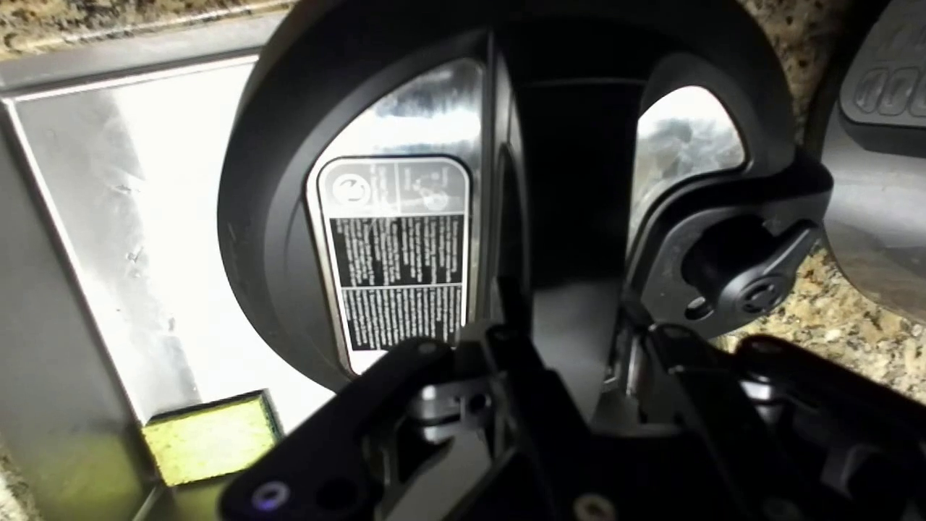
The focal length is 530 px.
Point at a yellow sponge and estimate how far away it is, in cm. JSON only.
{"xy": [207, 440], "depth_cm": 52.7}
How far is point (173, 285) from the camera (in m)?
0.500
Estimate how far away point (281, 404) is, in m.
0.547
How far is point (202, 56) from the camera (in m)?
0.417
